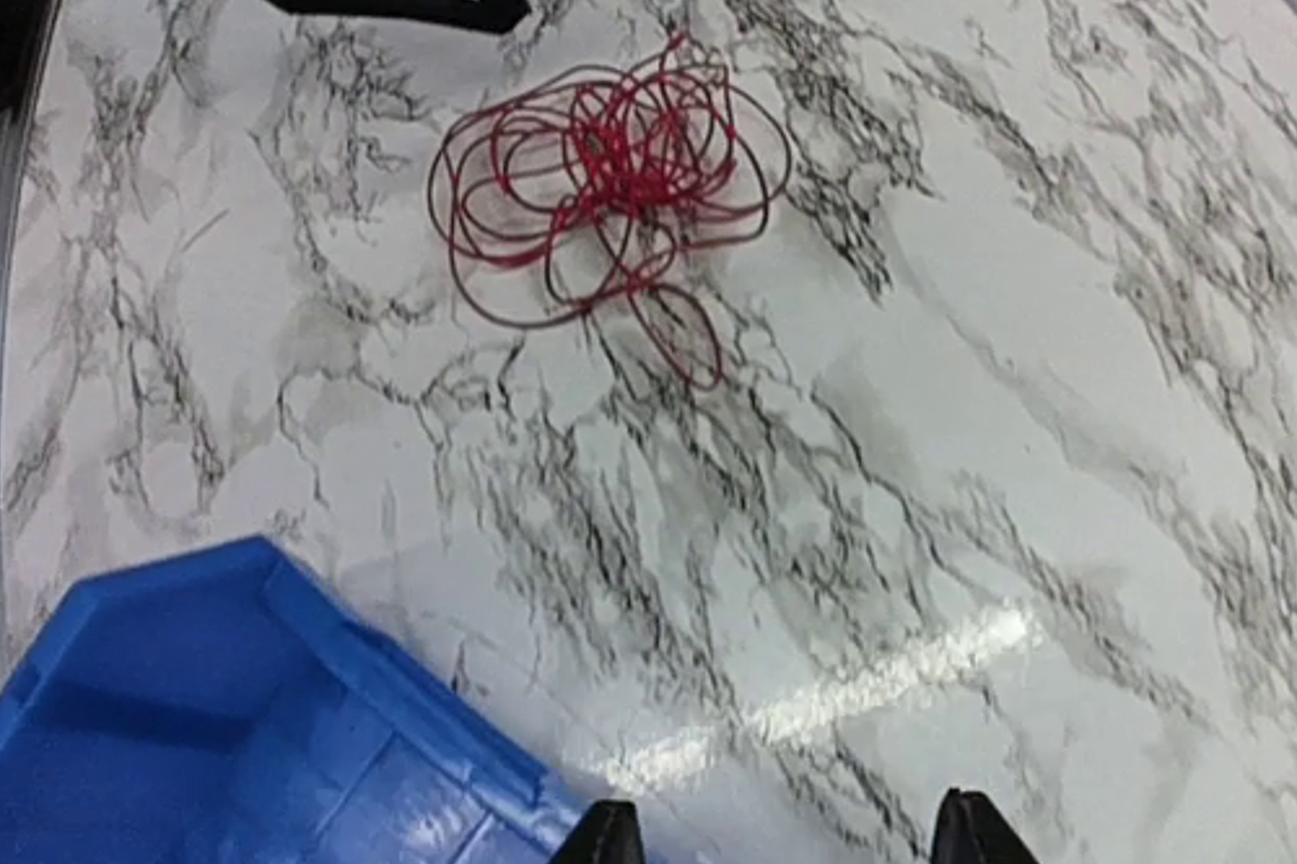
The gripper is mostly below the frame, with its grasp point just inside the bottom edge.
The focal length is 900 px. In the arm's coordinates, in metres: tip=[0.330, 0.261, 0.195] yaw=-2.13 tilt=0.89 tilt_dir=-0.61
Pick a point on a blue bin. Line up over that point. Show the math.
Blue bin: pixel (242, 810)
Where the gripper would land: (753, 799)
Gap right in the image ≈ -0.175 m
Gap up in the image ≈ -0.019 m
Image right, in the arm's axes = (cos(yaw), sin(yaw)) = (cos(-2.13), sin(-2.13)) = (-0.531, -0.848)
Image up, in the arm's axes = (-sin(yaw), cos(yaw)) = (0.848, -0.531)
Move = gap right × image right + gap up × image up = -0.175 × (-0.531, -0.848) + (-0.019) × (0.848, -0.531) = (0.077, 0.158) m
Target = tip + move = (0.330, 0.261) + (0.077, 0.158) = (0.407, 0.419) m
Length of the move = √(0.077² + 0.158²) = 0.176 m
Lined up before the move (within 0.02 m)? 0.176 ≥ 0.02, so no
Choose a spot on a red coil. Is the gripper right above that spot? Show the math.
Red coil: pixel (605, 172)
Where the gripper would land: (753, 799)
Gap right in the image ≈ -0.060 m
Gap up in the image ≈ 0.236 m
Image right, in the arm's axes = (cos(yaw), sin(yaw)) = (cos(-2.13), sin(-2.13)) = (-0.531, -0.848)
Image up, in the arm's axes = (-sin(yaw), cos(yaw)) = (0.848, -0.531)
Move = gap right × image right + gap up × image up = -0.060 × (-0.531, -0.848) + 0.236 × (0.848, -0.531) = (0.232, -0.074) m
Target = tip + move = (0.330, 0.261) + (0.232, -0.074) = (0.562, 0.187) m
Length of the move = √(0.232² + (-0.074)²) = 0.244 m
Lined up (within 0.02 m)? 0.244 ≥ 0.02, so no
